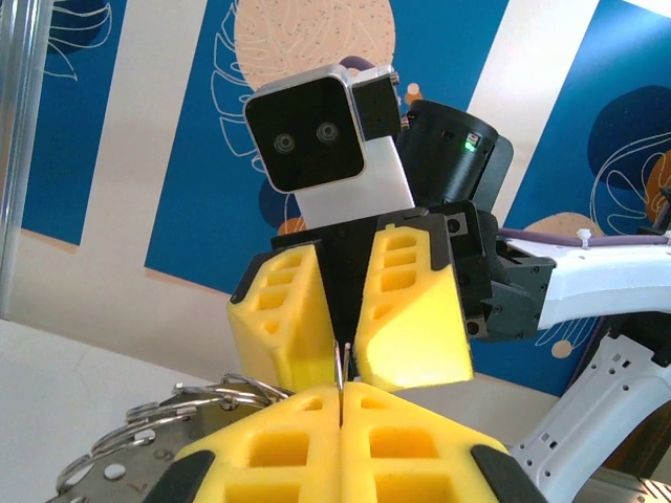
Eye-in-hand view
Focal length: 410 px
Question: Next: point (159, 297) or point (306, 139), which is closer to the camera?
Answer: Point (306, 139)

Question: How far does the camera sit from point (402, 425)? No need to be exact.
Answer: 7 cm

Question: Tell me the distance from the viewpoint to point (343, 83). No need to be exact.
Answer: 15 cm

Question: Under 30 cm from the camera, point (469, 67)? Reply YES or NO.
Answer: NO

